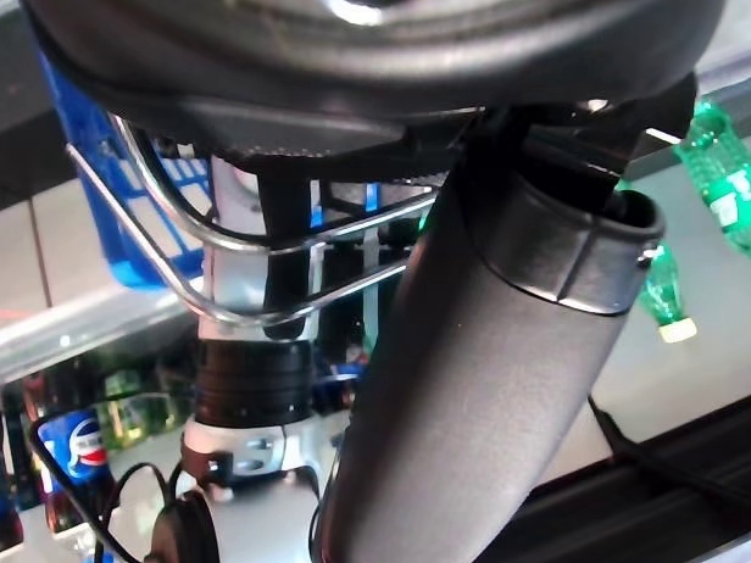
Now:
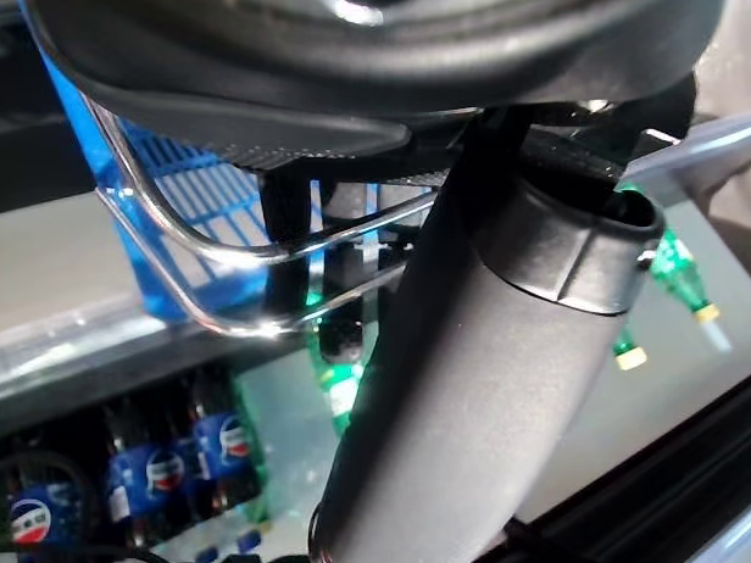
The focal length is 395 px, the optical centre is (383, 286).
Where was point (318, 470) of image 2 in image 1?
hidden
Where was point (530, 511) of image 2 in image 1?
[641, 429]
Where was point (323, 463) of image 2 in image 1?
hidden
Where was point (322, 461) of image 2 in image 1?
hidden
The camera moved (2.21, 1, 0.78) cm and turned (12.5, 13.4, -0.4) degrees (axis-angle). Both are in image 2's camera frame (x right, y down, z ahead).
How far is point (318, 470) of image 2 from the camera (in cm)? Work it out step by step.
In image 1: hidden, so can't triangulate
Estimated depth ~ 59.5 cm
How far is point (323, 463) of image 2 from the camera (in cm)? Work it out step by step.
In image 1: hidden, so can't triangulate
Estimated depth ~ 60.0 cm
